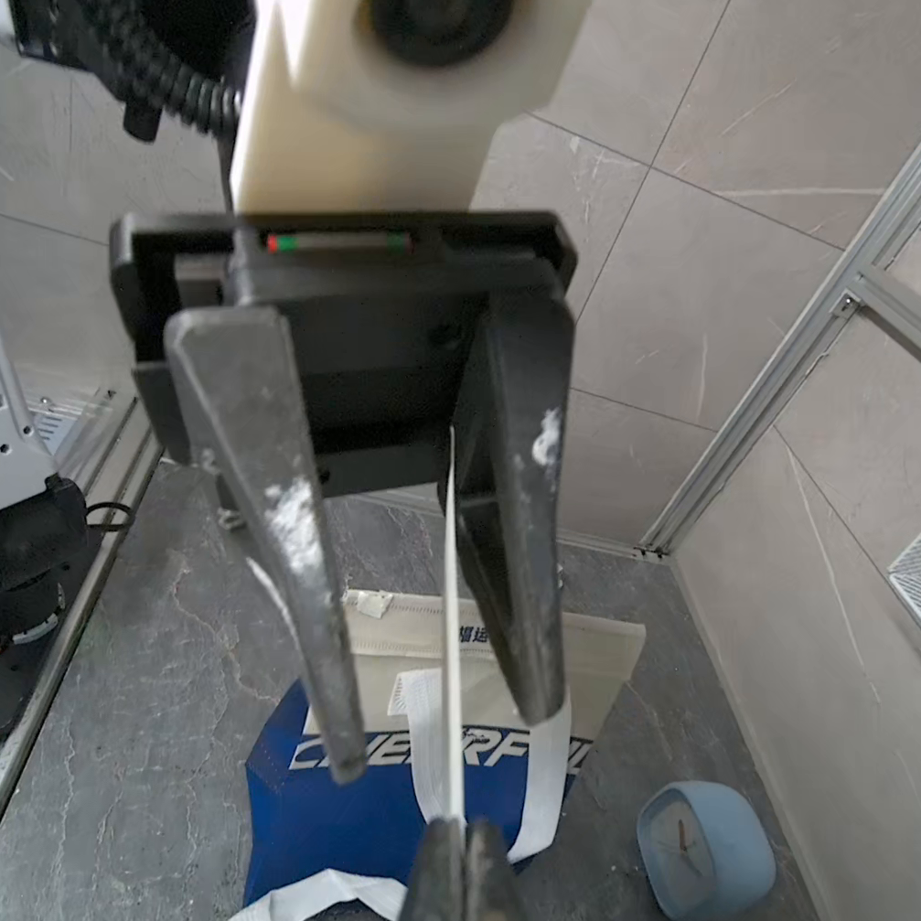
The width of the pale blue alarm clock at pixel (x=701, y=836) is 10.6 centimeters.
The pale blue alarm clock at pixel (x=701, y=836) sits 50.1 centimeters from the camera.
